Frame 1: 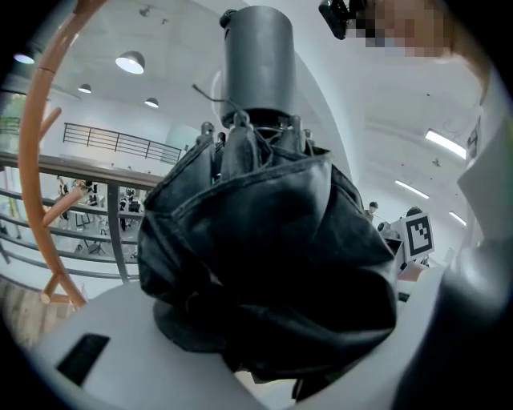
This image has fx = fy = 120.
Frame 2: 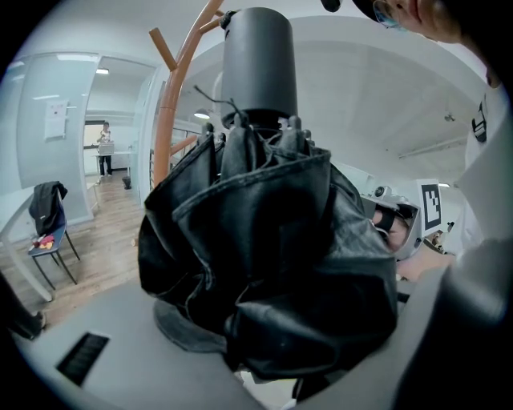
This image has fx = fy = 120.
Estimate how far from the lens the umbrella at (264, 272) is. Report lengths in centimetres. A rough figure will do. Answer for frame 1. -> 7
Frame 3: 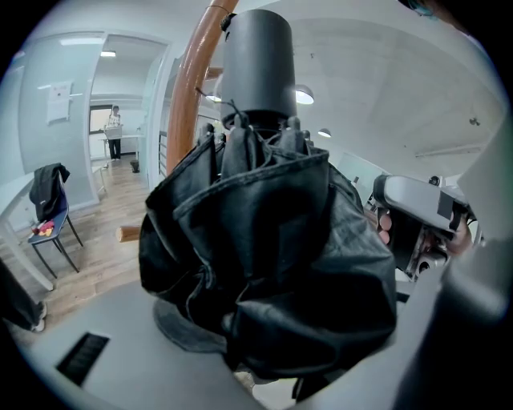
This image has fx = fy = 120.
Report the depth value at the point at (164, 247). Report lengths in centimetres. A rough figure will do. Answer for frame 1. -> 7
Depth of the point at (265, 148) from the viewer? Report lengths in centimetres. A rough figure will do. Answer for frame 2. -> 6
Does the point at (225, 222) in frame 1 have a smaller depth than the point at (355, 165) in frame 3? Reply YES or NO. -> YES
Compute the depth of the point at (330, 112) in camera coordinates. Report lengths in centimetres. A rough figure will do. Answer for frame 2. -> 300
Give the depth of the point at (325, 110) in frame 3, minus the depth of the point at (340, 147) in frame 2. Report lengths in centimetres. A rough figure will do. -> -90
